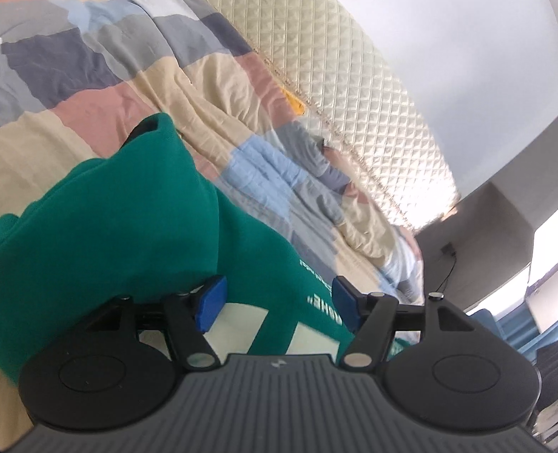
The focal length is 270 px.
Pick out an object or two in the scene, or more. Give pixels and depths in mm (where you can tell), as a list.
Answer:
- patchwork quilt (102,96): 298 mm
- cream quilted headboard (355,102): 960 mm
- large green sweatshirt (113,224)

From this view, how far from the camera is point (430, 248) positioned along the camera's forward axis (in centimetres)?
162.7

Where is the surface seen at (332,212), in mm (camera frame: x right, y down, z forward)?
(145, -37, 720)

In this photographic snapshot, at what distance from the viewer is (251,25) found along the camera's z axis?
30.08 inches

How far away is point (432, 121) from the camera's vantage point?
113.0cm

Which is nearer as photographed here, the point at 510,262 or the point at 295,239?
the point at 295,239

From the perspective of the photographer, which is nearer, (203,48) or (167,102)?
(167,102)

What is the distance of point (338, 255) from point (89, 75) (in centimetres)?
65.6

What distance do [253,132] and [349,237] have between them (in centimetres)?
39.8

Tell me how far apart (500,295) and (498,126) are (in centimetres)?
111.7

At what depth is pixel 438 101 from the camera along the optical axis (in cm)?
106.5

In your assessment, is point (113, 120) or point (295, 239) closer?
point (113, 120)

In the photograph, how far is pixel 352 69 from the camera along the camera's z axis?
880 millimetres

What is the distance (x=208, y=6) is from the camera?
0.576 meters

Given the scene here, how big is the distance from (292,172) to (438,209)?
113.5 centimetres

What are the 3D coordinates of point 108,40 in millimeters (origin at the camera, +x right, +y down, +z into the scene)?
(-334, -358, 344)

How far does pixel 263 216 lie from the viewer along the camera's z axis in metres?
0.470

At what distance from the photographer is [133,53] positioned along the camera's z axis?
37.8 centimetres
